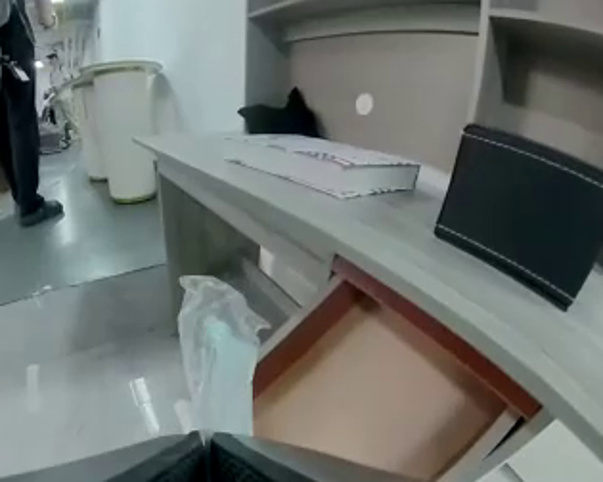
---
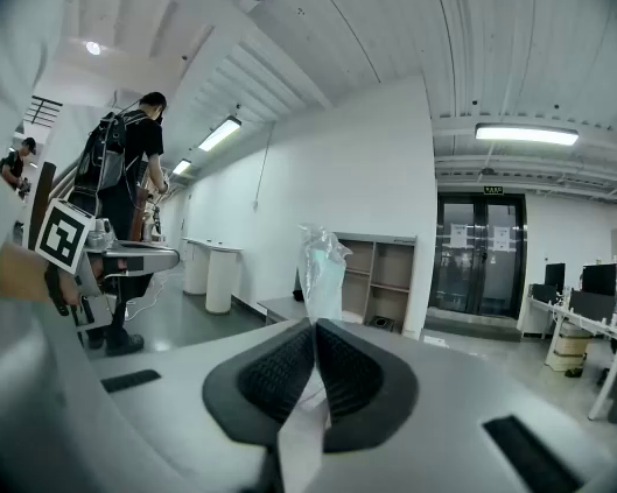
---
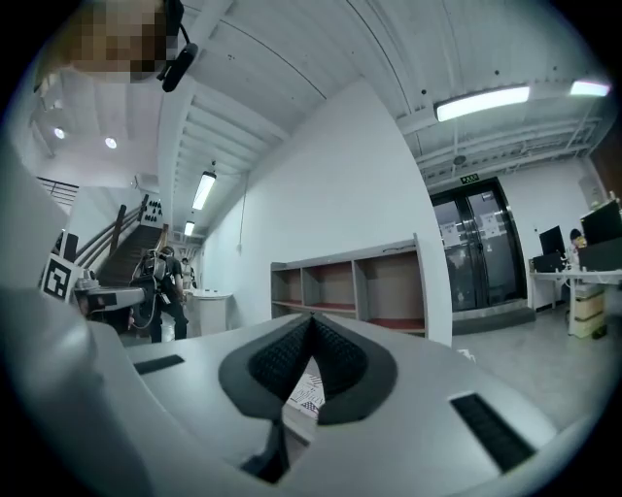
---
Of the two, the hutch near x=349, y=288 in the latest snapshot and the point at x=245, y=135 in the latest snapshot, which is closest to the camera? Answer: the hutch near x=349, y=288 in the latest snapshot
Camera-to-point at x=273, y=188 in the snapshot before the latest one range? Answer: roughly 206.0 cm
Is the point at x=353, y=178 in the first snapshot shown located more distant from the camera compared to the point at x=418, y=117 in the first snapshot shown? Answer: no
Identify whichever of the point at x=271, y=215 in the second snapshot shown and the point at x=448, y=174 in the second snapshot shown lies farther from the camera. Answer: the point at x=448, y=174 in the second snapshot shown
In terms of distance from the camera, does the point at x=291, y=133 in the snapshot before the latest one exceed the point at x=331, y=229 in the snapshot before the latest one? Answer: yes
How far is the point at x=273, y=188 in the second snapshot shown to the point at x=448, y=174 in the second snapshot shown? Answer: roughly 337.5 cm
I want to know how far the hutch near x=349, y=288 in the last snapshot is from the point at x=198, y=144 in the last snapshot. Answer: roughly 261.8 cm
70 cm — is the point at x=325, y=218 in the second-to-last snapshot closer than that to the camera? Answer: no
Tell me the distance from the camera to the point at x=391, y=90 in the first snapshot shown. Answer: roughly 64.7 cm
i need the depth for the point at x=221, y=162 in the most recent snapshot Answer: roughly 196.6 cm
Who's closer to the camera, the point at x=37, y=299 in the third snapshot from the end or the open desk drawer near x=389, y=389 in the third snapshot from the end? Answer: the open desk drawer near x=389, y=389 in the third snapshot from the end
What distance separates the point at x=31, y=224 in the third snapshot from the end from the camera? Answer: roughly 107.6 cm
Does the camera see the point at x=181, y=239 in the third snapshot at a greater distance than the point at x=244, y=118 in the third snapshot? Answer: yes
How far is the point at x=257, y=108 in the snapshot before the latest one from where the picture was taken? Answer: roughly 207.9 cm
